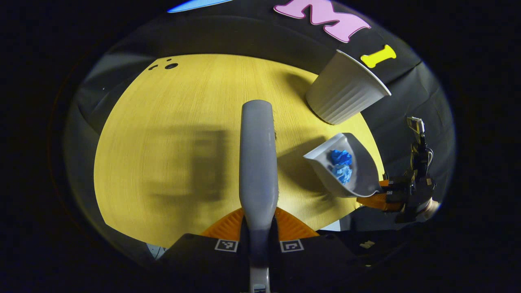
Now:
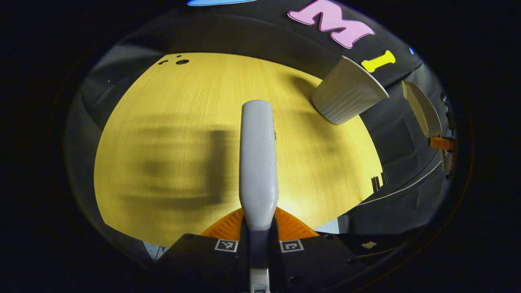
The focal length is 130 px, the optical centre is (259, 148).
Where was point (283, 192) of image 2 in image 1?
hidden
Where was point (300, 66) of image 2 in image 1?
[293, 62]
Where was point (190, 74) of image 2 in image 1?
[179, 78]
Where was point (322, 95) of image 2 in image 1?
[318, 92]
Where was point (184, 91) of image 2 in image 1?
[174, 96]
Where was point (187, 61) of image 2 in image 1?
[176, 64]
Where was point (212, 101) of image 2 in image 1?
[199, 104]
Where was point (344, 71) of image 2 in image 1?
[340, 66]
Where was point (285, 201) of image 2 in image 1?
hidden
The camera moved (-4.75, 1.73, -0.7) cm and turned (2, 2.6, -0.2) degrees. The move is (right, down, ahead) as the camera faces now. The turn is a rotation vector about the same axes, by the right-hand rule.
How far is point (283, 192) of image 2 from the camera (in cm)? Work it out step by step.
In image 1: hidden, so can't triangulate
Estimated depth ≈ 25.9 cm
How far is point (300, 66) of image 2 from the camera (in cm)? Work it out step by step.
In image 1: (293, 62)
Lens distortion: too large to triangulate
Estimated depth ≈ 53.4 cm
